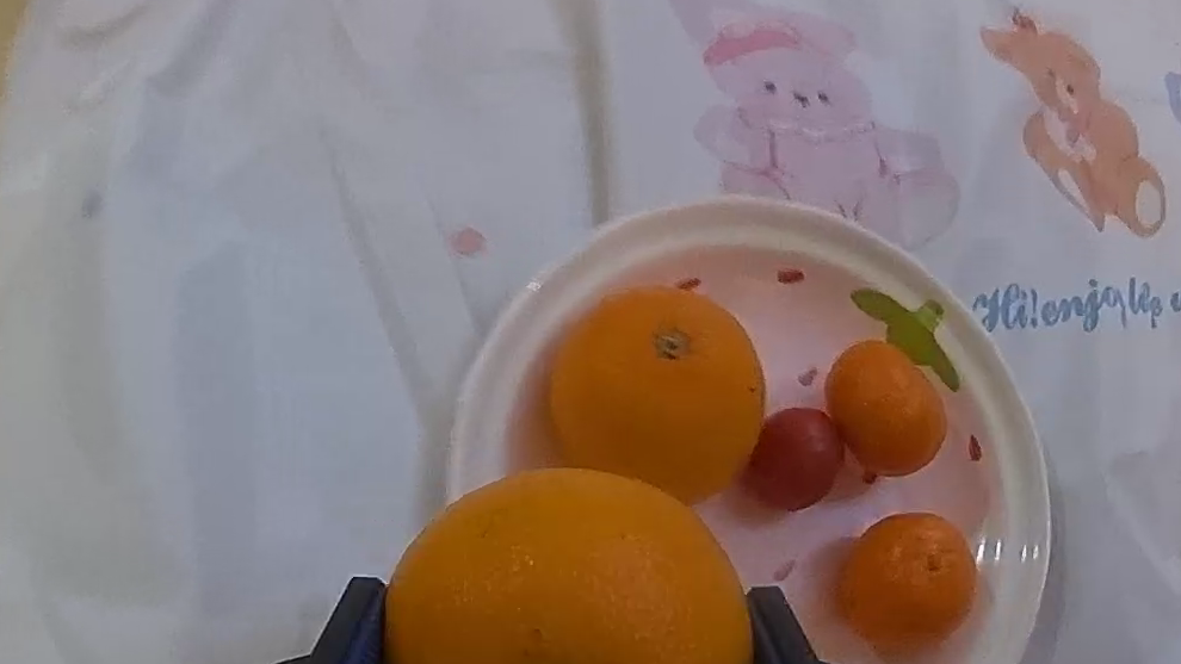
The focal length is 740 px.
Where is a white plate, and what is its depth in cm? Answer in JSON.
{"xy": [1025, 484], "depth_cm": 21.7}
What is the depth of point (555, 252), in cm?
24.5
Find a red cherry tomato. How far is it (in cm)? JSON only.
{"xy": [795, 460], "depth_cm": 21.5}
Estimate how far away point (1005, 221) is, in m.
0.264
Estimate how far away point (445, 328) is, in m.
0.231
